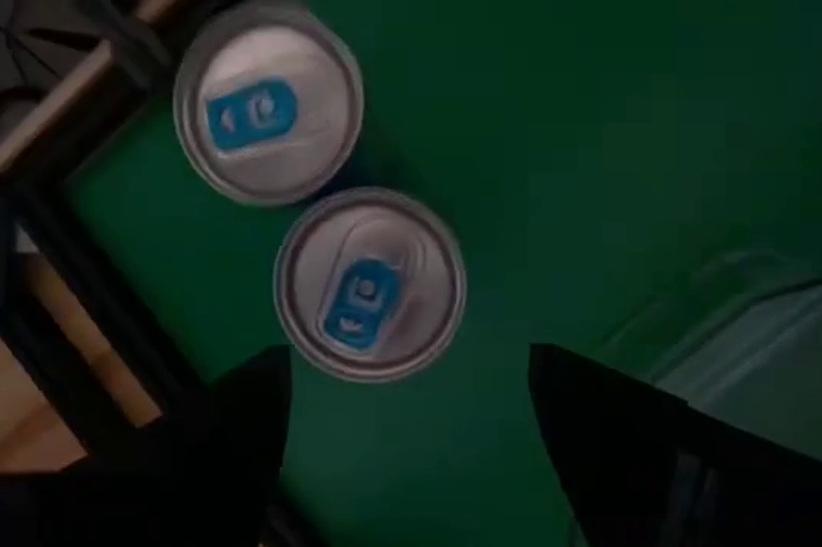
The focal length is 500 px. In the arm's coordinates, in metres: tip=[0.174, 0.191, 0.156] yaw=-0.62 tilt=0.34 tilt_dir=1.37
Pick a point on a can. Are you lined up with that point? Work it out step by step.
Can: pixel (367, 266)
Spot straight below the gripper: (411, 348)
Offset right in the picture ≈ -0.011 m
Offset up in the picture ≈ 0.023 m
Picture right, in the arm's axes = (cos(yaw), sin(yaw)) = (cos(-0.62), sin(-0.62)) = (0.814, -0.581)
Picture up, in the arm's axes = (-sin(yaw), cos(yaw)) = (0.581, 0.814)
Move = offset right × picture right + offset up × picture up = -0.011 × (0.814, -0.581) + 0.023 × (0.581, 0.814) = (0.004, 0.025) m
Goal = tip + move = (0.174, 0.191) + (0.004, 0.025) = (0.178, 0.216) m
Distance to move = √(0.004² + 0.025²) = 0.025 m
Lined up (within 0.02 m)? 0.025 ≥ 0.02, so no
